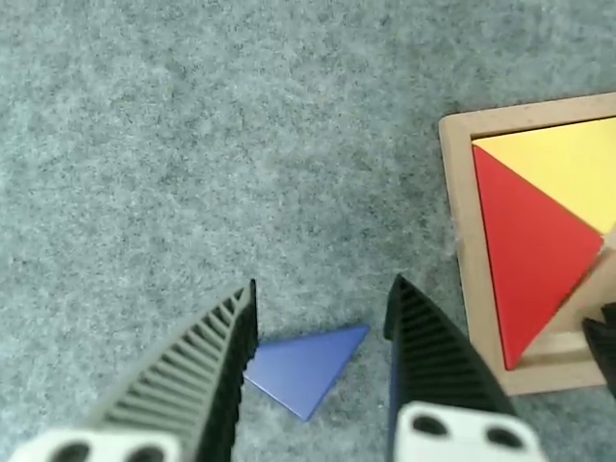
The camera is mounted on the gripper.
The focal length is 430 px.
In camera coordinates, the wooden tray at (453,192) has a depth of 7.5 inches.
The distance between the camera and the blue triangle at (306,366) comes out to 7.3 inches.
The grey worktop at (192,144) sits 7.9 inches from the camera.
